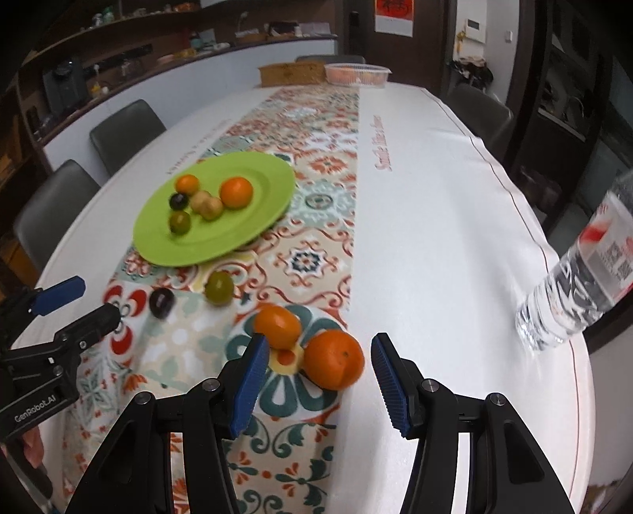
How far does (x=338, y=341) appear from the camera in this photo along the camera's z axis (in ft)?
0.49

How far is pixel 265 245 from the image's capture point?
0.24m

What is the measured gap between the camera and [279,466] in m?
0.12

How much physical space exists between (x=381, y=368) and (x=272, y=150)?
0.38 meters

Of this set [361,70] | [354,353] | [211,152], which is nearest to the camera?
[354,353]

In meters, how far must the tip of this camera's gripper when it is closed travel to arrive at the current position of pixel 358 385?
0.06

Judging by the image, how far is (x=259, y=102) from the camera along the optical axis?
599 mm

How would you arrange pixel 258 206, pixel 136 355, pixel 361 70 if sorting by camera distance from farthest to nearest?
pixel 361 70, pixel 258 206, pixel 136 355

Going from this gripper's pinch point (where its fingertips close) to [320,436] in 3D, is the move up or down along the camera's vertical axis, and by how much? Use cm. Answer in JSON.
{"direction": "down", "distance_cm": 7.5}

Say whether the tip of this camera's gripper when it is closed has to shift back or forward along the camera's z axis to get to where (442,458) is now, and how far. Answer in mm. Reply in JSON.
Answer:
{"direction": "back", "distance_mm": 86}

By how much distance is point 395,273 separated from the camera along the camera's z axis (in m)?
0.21

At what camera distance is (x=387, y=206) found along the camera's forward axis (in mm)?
271

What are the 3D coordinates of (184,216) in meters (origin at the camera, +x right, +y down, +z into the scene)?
(-0.152, -0.063, 0.240)

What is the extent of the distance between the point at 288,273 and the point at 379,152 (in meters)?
0.27

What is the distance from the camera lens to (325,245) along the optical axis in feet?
0.78

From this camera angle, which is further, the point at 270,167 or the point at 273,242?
the point at 270,167

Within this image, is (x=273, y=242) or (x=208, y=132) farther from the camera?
(x=208, y=132)

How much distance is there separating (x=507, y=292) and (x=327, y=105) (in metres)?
0.58

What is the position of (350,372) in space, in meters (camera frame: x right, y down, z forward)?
(0.018, 0.061, 0.140)

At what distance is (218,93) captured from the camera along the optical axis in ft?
4.42

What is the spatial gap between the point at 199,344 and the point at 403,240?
0.22 m

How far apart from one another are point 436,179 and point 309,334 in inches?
11.13

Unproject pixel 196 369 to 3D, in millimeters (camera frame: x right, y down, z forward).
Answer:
(-99, 78, 166)

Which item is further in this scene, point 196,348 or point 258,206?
point 258,206

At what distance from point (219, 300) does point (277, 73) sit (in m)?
0.97

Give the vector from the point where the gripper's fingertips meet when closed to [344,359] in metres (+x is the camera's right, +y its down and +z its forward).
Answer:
(0.014, 0.016, 0.012)

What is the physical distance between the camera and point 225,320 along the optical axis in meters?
0.19
